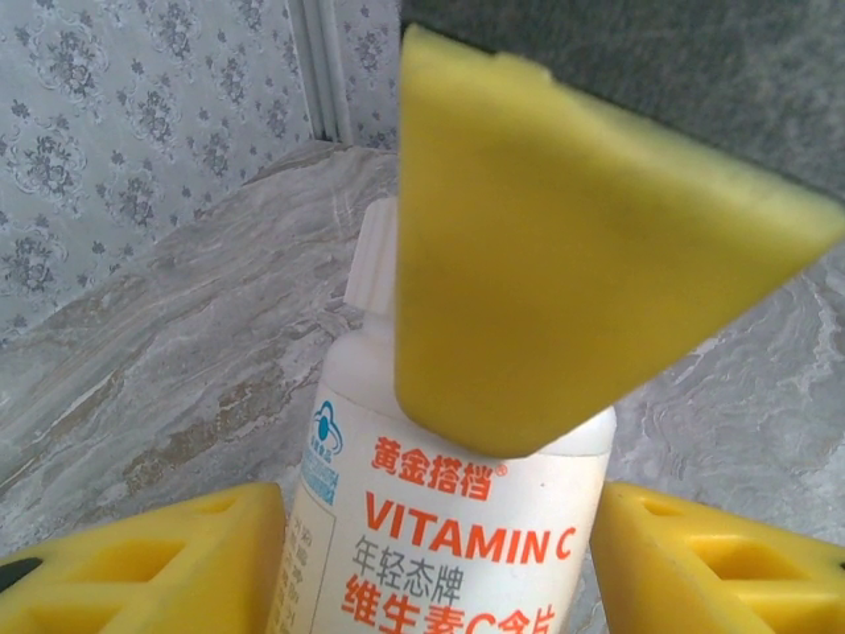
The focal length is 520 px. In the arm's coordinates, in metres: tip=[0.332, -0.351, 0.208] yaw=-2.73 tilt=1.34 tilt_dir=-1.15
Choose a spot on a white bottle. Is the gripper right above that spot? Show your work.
White bottle: pixel (462, 562)
Where the gripper would land: (436, 512)
Error right in the picture ~ 0.004 m
Error up in the picture ~ -0.023 m
Picture right, in the arm's axes = (cos(yaw), sin(yaw)) = (cos(-2.73), sin(-2.73)) = (-0.916, -0.400)
Picture up, in the arm's axes = (-sin(yaw), cos(yaw)) = (0.400, -0.916)
Move = error right * picture right + error up * picture up = 0.004 * (-0.916, -0.400) + (-0.023) * (0.400, -0.916) = (-0.013, 0.019) m
New position = tip + move = (0.332, -0.351) + (-0.013, 0.019) = (0.319, -0.332) m
Distance to move = sqrt((-0.013)**2 + 0.019**2) = 0.023 m
Lined up (within 0.02 m)? 0.023 >= 0.02, so no
